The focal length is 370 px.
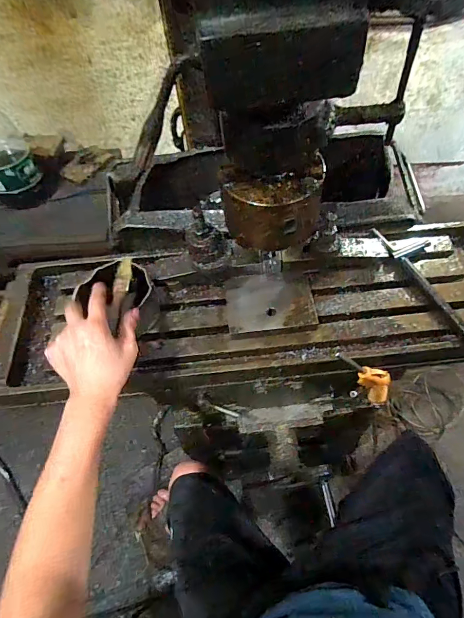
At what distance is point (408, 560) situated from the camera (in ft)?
1.592

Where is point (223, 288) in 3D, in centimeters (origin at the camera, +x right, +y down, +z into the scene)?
(-1.2, -2.8, 58.4)

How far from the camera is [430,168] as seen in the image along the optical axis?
1.856 metres

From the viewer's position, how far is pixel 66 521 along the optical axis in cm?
32.6

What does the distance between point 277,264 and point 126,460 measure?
101.3 cm

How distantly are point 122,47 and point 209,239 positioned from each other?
1.223m

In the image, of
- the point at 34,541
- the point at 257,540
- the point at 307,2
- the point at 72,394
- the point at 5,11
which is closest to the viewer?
the point at 307,2

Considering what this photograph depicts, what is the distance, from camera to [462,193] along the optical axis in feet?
6.278

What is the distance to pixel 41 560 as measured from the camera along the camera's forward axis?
30.3 centimetres

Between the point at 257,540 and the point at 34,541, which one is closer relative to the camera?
the point at 34,541

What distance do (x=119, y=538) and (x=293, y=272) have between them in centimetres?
107.2

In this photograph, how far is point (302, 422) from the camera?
0.635 m

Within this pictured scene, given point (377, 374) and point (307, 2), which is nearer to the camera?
point (307, 2)

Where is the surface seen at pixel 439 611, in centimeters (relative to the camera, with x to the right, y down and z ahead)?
(28.2, 41.2, 44.8)

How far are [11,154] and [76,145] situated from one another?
25.3 cm

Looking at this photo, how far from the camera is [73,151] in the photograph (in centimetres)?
152.1

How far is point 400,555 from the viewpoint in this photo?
0.489 m

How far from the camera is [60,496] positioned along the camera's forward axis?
337mm

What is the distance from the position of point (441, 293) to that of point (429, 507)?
1.097ft

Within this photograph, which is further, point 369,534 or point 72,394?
point 369,534

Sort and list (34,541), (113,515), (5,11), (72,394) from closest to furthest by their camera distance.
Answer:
(34,541)
(72,394)
(113,515)
(5,11)

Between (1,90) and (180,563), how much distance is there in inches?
68.76

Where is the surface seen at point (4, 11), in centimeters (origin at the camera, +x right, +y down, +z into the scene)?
(-71.0, -92.8, 133.6)
